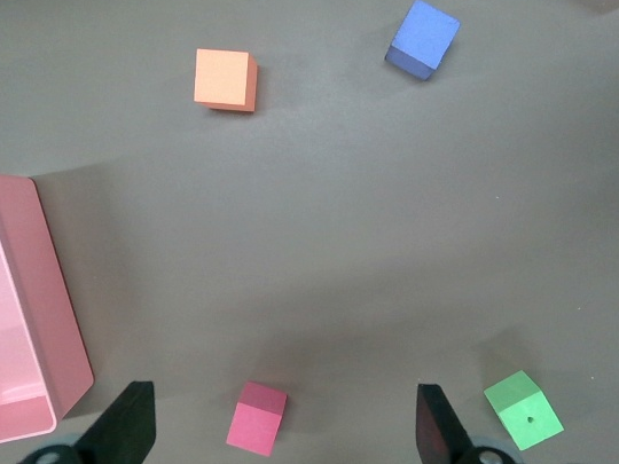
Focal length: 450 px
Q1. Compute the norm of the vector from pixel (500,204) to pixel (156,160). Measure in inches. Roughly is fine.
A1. 18 inches

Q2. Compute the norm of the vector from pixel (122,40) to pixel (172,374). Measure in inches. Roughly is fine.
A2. 18 inches

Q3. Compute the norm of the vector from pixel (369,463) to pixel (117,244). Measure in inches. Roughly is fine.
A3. 18 inches

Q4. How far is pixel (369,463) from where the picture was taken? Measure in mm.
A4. 625 millimetres

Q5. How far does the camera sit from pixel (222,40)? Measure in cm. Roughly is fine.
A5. 56 centimetres

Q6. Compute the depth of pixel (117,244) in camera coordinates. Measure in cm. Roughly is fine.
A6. 60 centimetres

